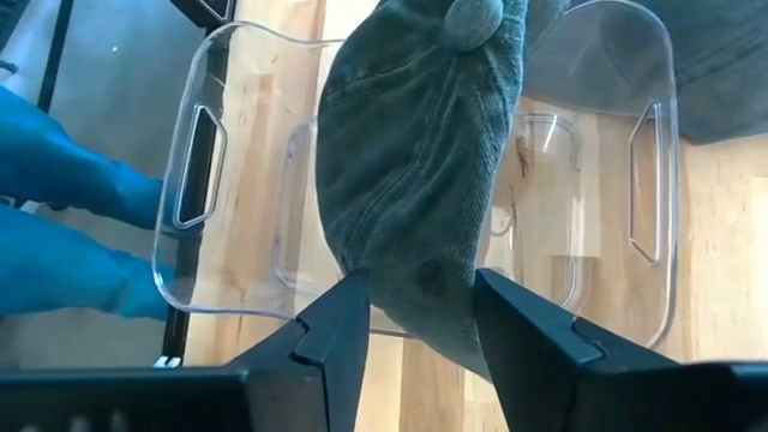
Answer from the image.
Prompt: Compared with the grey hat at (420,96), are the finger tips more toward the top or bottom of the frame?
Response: bottom

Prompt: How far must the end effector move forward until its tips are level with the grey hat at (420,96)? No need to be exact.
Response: 3 cm

